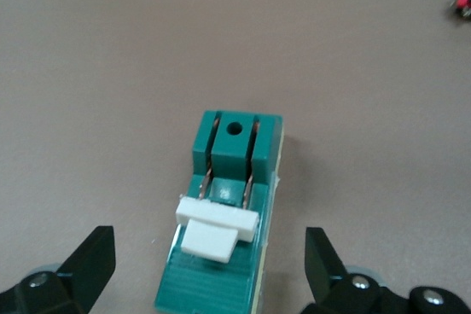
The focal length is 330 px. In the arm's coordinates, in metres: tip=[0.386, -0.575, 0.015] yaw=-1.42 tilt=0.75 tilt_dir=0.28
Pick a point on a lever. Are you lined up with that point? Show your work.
Lever: pixel (215, 225)
Going straight down, the gripper lands at: (209, 246)
Offset right in the image: about 0.006 m
Offset up in the image: about 0.004 m
Image right, in the arm's axes = (cos(yaw), sin(yaw)) = (cos(-1.42), sin(-1.42)) = (0.150, -0.989)
Image up, in the arm's axes = (-sin(yaw), cos(yaw)) = (0.989, 0.150)
Move = offset right * image right + offset up * image up = 0.006 * (0.150, -0.989) + 0.004 * (0.989, 0.150) = (0.005, -0.005) m
New position = tip + move = (0.386, -0.575) + (0.005, -0.005) = (0.391, -0.580) m
Distance to move = sqrt(0.005^2 + (-0.005)^2) = 0.007 m
Lined up (within 0.02 m)? 0.007 < 0.02, so yes
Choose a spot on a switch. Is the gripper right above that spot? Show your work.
Switch: pixel (209, 255)
Going straight down, the gripper lands at: (209, 246)
Offset right in the image: about 0.003 m
Offset up in the image: about -0.009 m
Image right, in the arm's axes = (cos(yaw), sin(yaw)) = (cos(-1.42), sin(-1.42)) = (0.150, -0.989)
Image up, in the arm's axes = (-sin(yaw), cos(yaw)) = (0.989, 0.150)
Move = offset right * image right + offset up * image up = 0.003 * (0.150, -0.989) + (-0.009) * (0.989, 0.150) = (-0.008, -0.004) m
New position = tip + move = (0.386, -0.575) + (-0.008, -0.004) = (0.378, -0.579) m
Distance to move = sqrt((-0.008)^2 + (-0.004)^2) = 0.009 m
Lined up (within 0.02 m)? 0.009 < 0.02, so yes
